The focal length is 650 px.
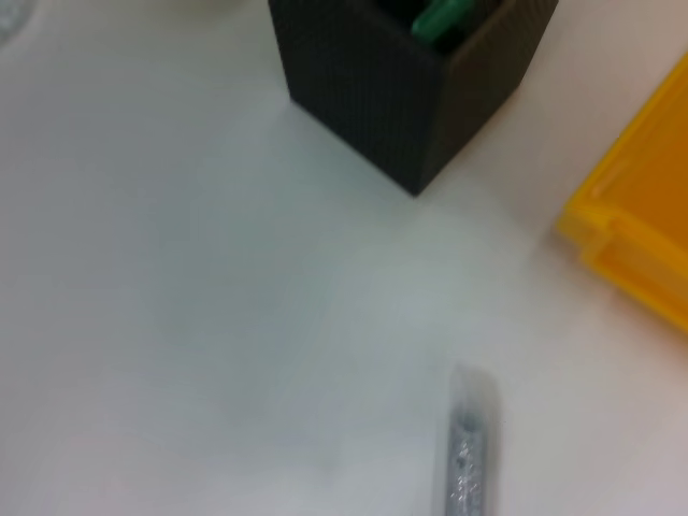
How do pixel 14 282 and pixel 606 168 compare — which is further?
pixel 14 282

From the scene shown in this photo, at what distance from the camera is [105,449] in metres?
0.25

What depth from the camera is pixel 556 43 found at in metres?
0.29

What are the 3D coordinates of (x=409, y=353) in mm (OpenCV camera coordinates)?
(23, 37, 255)

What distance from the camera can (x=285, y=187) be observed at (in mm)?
273

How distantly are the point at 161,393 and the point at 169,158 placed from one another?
0.10 m

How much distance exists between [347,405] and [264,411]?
0.03m

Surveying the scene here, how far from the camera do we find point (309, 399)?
252 millimetres

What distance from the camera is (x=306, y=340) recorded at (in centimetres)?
25.7

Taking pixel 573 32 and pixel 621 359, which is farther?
pixel 573 32

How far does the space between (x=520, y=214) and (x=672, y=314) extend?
0.227ft

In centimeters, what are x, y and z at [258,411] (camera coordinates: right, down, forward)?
(-3.6, 5.8, 25.1)

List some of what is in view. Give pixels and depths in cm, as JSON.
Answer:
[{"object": "pen holder", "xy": [413, 86], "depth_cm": 18.9}]

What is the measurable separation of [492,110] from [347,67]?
0.08 meters

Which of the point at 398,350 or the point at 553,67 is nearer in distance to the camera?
the point at 398,350

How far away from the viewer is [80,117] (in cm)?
28.3

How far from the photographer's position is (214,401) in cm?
25.2

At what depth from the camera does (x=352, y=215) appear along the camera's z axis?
26.9 centimetres
